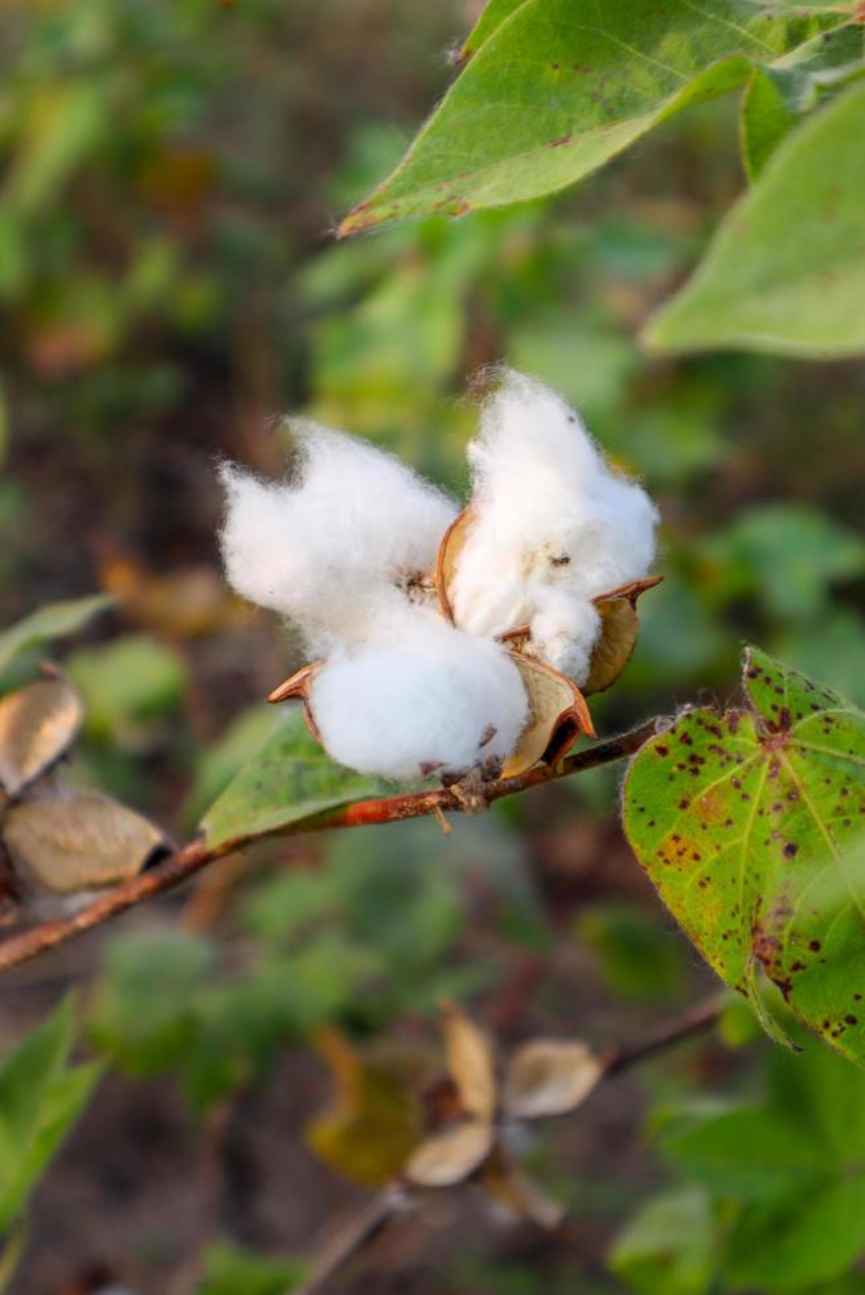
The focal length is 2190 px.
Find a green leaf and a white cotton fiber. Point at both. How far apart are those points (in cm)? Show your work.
Green leaf: at (285, 788), depth: about 34.6 cm
White cotton fiber: at (545, 521), depth: about 33.2 cm
Offset in the image plane: about 5.8 cm
Depth offset = 34.6 - 33.2 = 1.4 cm
Total distance = sqrt(offset in the image plane^2 + depth offset^2) = sqrt(5.8^2 + 1.4^2) = 6.0 cm
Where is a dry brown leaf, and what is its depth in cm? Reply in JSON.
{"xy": [364, 1113], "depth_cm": 55.6}
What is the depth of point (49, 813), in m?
0.374
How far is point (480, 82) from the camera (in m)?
0.308
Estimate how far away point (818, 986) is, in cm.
31.0
